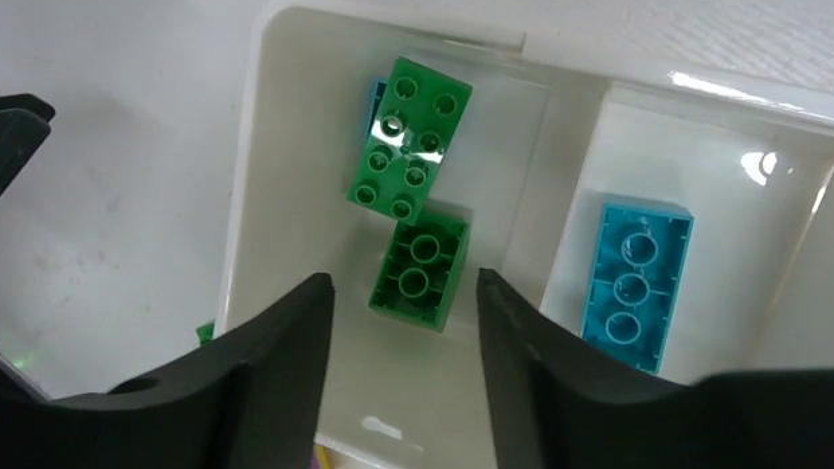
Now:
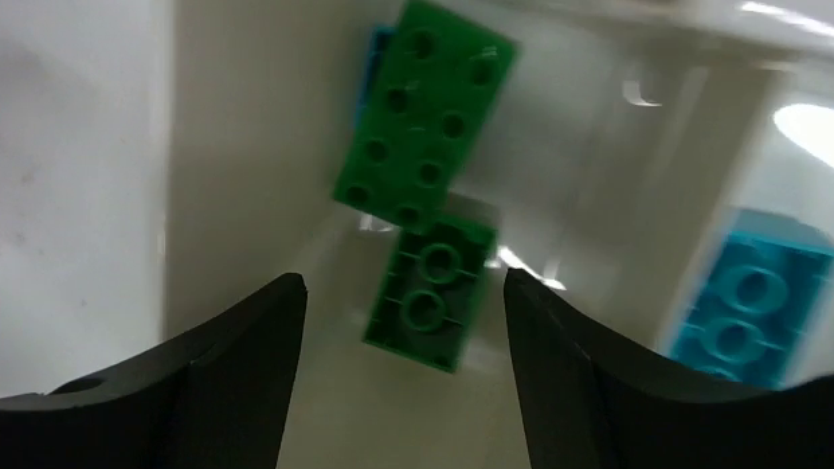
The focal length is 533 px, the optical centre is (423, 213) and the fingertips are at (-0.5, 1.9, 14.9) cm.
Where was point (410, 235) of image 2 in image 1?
[404, 227]
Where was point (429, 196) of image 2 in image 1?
[416, 194]
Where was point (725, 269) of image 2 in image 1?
[624, 237]
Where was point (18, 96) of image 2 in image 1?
[111, 138]
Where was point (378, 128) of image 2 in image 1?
[379, 146]
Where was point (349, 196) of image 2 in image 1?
[359, 197]
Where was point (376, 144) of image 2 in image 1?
[378, 157]
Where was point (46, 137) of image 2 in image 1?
[130, 171]
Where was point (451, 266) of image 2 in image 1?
[434, 251]
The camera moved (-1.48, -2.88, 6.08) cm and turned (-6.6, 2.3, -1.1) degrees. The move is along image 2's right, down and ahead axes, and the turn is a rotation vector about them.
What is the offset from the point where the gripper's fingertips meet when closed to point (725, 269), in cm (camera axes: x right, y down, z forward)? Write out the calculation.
In image 1: (624, 237)
Lens distortion: small
With the camera's turn undone = (624, 237) rotated by (6.6, -2.3, 1.1) degrees = (600, 179)
Shift in x = 600 − 725 = -125 px
Pixels from centre = 600 − 423 = 177 px
Depth = (focal length × move right − pixels from centre × move ahead) ÷ shift = (533 × (-1.48) − 177 × 6.08) ÷ (-125) = (-788.84 − 1076.16) ÷ (-125) = -1865 ÷ (-125) = 14.9 cm
Right of the camera = (x − centre x) × depth ÷ focal length = (725 − 423) × 14.9 ÷ 533 = 8.4 cm
Down from the camera = (y − centre y) × depth ÷ focal length = (269 − 213) × 14.9 ÷ 533 = 1.6 cm
Offset = (right, down, depth) − fingertips = (8.4, 1.6, 14.9) − (-0.5, 1.9, 14.9) = (8.9, -0.3, 0.0) cm
If I closed now, would that point be between the fingertips? no
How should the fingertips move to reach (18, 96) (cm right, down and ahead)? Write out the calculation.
In image 1: (111, 138)
Lens distortion: small
With the camera's turn undone = (111, 138) rotated by (6.6, -2.3, 1.1) degrees = (76, 65)
Shift in x = 76 − 18 = 58 px
Pixels from centre = 76 − 423 = -347 px
Depth = (focal length × move right − pixels from centre × move ahead) ÷ shift = (533 × (-1.48) − (-347) × 6.08) ÷ 58 = (-788.84 − (-2109.76)) ÷ 58 = 1320.92 ÷ 58 = 22.8 cm
Right of the camera ≈ -17.6 cm
Down from the camera ≈ -5.1 cm
Offset = (right, down, depth) − fingertips = (-17.6, -5.1, 22.8) − (-0.5, 1.9, 14.9) = (-17.1, -7.0, 7.9) cm
If I closed now, would that point be between the fingertips? no
